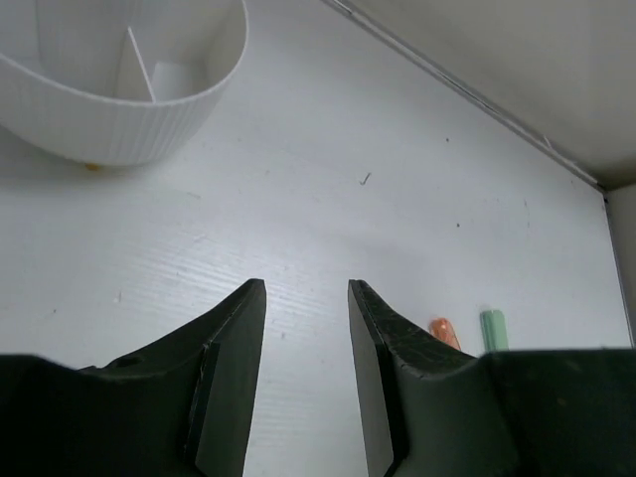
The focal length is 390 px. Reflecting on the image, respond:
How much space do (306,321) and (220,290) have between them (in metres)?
0.073

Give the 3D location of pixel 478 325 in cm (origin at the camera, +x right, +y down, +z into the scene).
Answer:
(17.0, 8.8, 41.8)

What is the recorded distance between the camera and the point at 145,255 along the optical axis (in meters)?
0.254

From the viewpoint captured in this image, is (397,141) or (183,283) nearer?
(183,283)

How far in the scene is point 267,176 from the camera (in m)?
0.323

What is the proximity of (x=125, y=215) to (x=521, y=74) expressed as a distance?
0.542 m

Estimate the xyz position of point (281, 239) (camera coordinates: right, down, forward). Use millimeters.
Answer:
(-31, -3, 314)

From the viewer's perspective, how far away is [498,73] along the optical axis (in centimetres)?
54.0

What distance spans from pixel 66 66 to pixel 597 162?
2.661 ft

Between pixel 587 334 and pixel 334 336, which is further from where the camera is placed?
pixel 587 334

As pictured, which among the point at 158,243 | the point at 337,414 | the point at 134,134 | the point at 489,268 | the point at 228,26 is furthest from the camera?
the point at 489,268

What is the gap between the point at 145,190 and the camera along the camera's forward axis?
26.5 cm

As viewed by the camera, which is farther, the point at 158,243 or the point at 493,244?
the point at 493,244

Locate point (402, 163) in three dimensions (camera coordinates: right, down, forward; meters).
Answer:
(0.089, -0.088, 0.423)

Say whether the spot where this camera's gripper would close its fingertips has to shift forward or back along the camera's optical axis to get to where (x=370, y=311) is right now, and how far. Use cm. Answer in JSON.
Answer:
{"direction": "back", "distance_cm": 4.4}

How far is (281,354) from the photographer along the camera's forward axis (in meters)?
0.288

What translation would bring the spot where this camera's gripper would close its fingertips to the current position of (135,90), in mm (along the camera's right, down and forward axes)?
(-89, -94, 48)

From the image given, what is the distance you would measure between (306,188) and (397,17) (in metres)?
0.291

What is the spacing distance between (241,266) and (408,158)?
23.9 cm

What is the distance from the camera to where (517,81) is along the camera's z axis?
0.551m

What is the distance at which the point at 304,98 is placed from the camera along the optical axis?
36.9cm

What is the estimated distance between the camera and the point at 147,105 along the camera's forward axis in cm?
18.6

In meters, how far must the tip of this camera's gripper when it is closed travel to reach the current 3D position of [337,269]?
0.188

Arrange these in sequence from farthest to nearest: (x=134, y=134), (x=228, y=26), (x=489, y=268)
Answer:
1. (x=489, y=268)
2. (x=228, y=26)
3. (x=134, y=134)

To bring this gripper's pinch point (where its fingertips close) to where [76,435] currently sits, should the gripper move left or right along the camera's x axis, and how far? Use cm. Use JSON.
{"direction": "left", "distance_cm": 2.0}

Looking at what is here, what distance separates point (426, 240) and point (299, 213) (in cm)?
15.3

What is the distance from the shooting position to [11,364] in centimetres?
3.4
